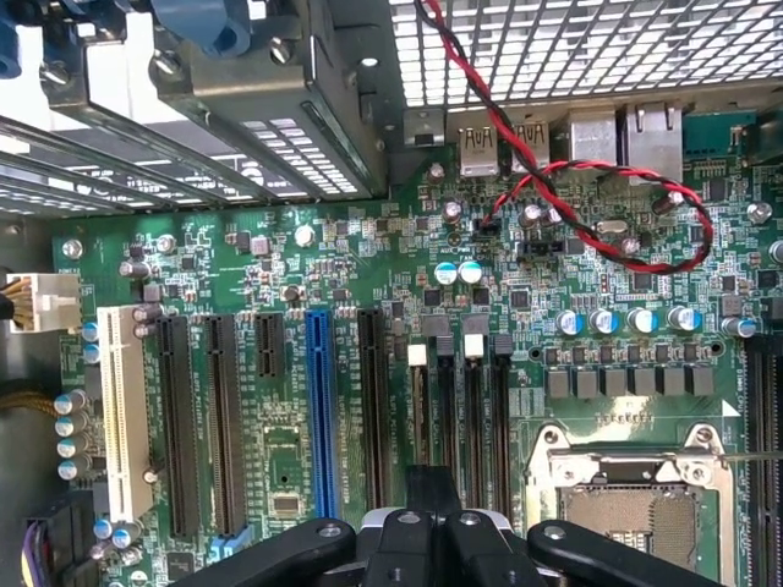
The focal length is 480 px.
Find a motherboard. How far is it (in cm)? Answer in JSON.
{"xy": [267, 360], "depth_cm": 18.9}
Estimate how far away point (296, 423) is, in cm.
19.7
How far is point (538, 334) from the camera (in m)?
0.19
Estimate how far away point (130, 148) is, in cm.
11.6
